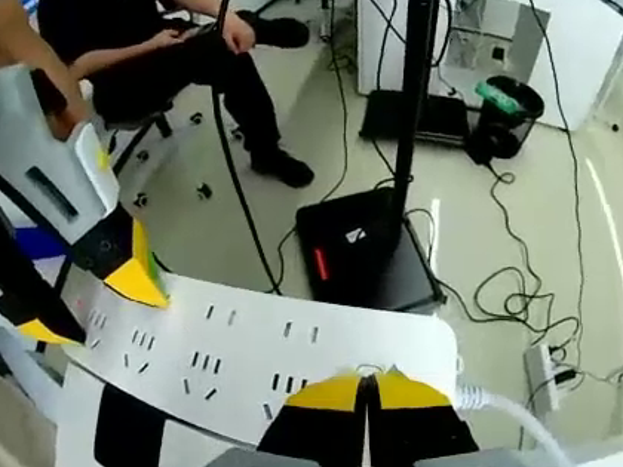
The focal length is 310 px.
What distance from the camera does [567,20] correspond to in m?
0.723

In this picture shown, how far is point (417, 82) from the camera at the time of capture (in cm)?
46.2

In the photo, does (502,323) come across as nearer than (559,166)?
Yes

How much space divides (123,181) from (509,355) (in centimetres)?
185.5

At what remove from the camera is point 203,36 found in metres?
0.704

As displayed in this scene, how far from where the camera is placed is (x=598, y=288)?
2.507 ft

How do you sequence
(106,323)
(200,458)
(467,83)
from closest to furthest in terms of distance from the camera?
(200,458) < (106,323) < (467,83)

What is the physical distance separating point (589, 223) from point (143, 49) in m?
1.682

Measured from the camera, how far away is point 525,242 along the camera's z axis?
926mm

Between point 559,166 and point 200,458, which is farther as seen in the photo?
point 559,166

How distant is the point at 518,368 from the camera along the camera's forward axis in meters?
0.716

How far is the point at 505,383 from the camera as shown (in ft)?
2.307

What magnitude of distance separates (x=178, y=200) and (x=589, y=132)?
2.183m

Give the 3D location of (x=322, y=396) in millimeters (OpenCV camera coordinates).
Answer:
(2, 49, 85)

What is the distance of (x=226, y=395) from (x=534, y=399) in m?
0.933

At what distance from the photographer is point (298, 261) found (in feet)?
3.436

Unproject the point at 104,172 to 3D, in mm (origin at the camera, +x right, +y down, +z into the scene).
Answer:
(-76, -21, 94)

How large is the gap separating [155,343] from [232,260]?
988mm

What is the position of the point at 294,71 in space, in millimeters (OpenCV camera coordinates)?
(-137, -980, 1733)

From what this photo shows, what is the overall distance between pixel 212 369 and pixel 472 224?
1.074m

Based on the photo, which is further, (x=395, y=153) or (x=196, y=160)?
(x=196, y=160)

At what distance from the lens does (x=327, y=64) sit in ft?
5.715

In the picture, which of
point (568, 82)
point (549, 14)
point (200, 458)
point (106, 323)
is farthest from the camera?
point (568, 82)
